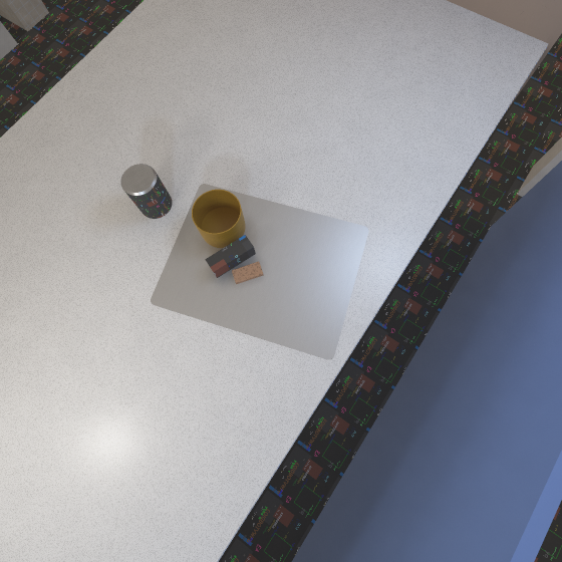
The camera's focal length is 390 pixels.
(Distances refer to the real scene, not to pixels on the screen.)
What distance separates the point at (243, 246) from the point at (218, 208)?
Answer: 13.3cm
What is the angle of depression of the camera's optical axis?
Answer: 72 degrees
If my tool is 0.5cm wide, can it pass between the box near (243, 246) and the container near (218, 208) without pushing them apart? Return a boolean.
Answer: true
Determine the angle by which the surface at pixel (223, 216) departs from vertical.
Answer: 90 degrees
